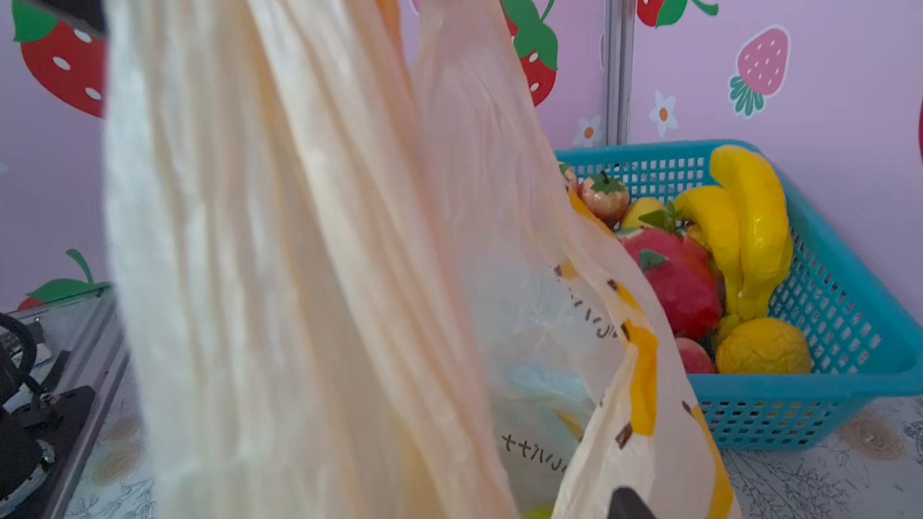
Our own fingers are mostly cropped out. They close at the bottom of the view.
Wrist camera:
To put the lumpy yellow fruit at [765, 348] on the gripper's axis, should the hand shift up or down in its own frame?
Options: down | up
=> down
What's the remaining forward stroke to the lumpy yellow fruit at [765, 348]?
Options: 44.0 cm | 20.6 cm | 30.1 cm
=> 20.6 cm
